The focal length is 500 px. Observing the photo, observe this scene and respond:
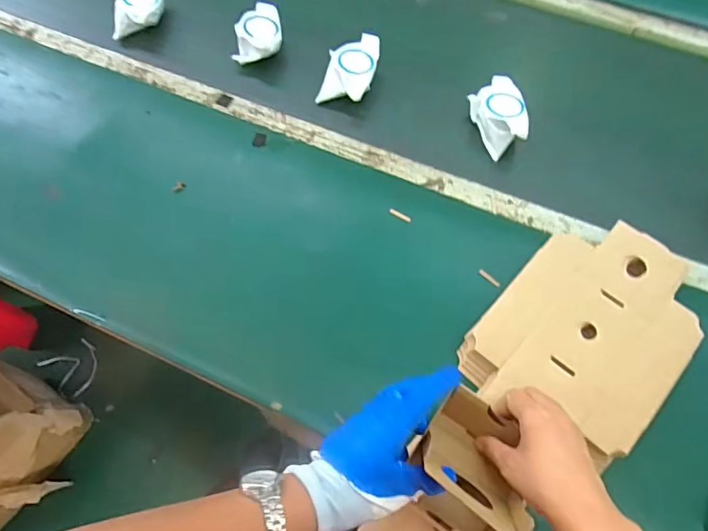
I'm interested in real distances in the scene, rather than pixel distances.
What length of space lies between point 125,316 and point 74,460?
33.00 inches

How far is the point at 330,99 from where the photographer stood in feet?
2.507

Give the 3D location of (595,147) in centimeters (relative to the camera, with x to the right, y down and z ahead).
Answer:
(45.6, -22.3, 94.3)

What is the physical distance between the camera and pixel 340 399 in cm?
57.0

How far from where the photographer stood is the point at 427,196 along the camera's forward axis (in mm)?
686

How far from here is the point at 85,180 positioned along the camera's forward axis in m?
0.686

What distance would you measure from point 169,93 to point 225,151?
15.1cm

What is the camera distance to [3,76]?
2.559ft

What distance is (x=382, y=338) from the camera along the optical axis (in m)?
0.604

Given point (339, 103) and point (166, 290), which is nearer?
point (166, 290)

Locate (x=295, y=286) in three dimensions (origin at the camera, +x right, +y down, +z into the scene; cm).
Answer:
(-7.1, 2.5, 60.9)

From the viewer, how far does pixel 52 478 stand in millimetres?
1168

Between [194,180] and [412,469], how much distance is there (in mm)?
487

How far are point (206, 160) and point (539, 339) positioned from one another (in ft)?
1.635

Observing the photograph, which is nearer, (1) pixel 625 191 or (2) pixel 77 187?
(2) pixel 77 187

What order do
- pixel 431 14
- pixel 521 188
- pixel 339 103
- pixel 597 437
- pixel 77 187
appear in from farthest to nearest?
1. pixel 521 188
2. pixel 431 14
3. pixel 339 103
4. pixel 77 187
5. pixel 597 437

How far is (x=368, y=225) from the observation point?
657 mm

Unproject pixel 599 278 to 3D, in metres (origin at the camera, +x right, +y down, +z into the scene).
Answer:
(0.290, 0.016, 0.589)

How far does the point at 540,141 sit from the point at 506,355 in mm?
587

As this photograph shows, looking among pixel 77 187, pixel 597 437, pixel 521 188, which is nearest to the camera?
pixel 597 437

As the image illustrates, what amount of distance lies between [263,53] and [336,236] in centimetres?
34.3

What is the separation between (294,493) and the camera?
0.378m
